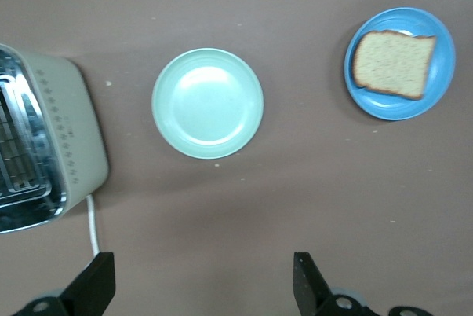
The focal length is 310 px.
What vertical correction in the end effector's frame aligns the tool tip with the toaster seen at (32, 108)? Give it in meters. Up: 0.086 m.
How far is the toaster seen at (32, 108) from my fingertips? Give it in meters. Around 0.344 m.
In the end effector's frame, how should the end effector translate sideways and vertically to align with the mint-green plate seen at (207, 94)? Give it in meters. Left: 0.022 m, up: 0.116 m.
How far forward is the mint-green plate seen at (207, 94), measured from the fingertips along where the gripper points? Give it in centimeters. Around 41.2 cm.
